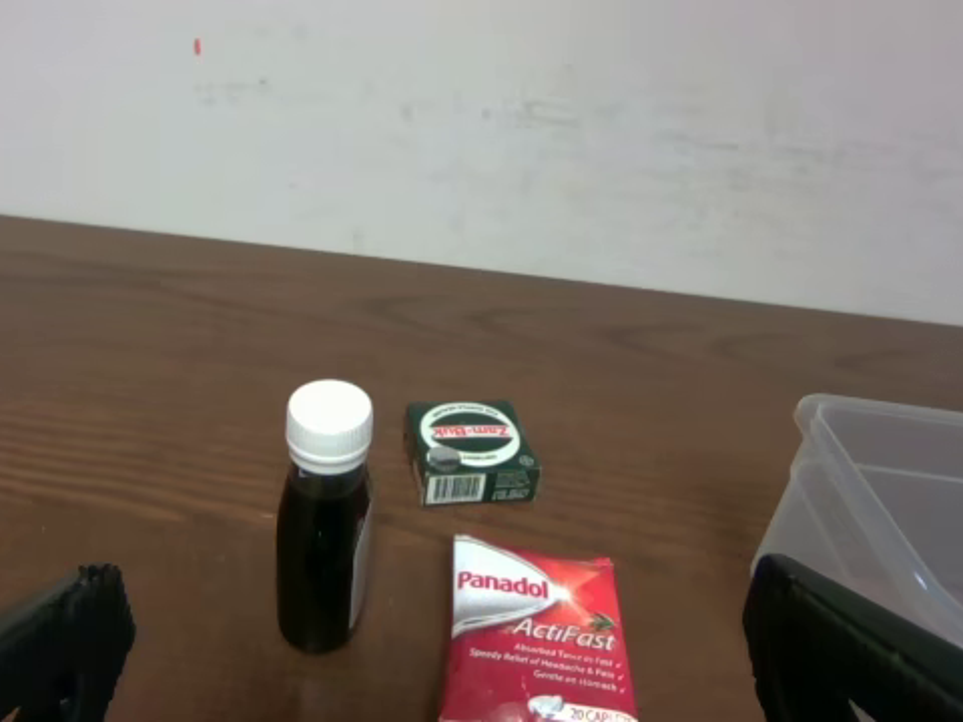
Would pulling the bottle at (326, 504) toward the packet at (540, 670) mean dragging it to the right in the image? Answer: yes
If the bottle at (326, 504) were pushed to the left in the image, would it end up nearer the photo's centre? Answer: no
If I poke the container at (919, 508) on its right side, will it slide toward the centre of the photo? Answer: yes
